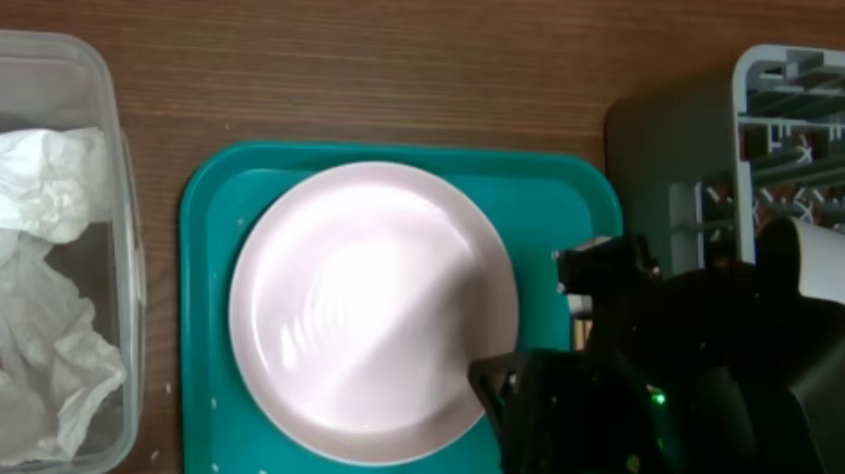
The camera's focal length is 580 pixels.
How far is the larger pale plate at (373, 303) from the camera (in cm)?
36.5
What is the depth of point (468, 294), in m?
0.392
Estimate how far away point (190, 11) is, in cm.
36.0
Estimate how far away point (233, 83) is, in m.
0.366
